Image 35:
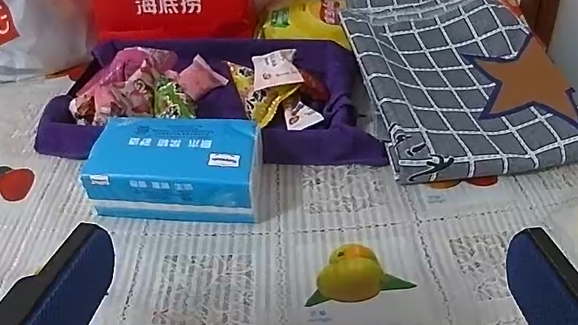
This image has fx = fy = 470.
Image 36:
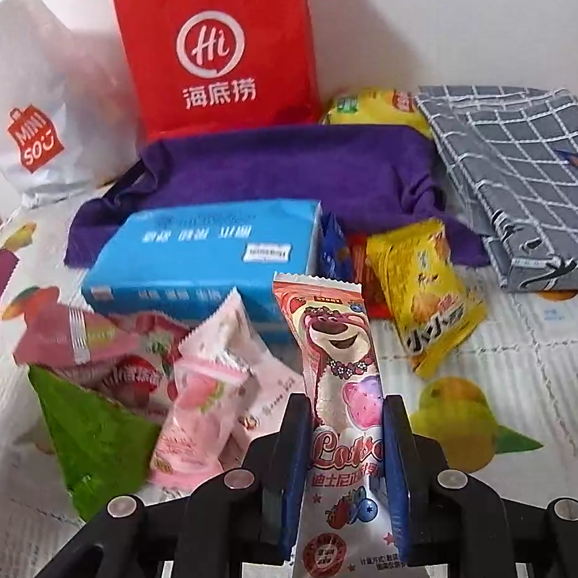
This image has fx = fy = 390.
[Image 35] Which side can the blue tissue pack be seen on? left
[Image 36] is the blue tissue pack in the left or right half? left
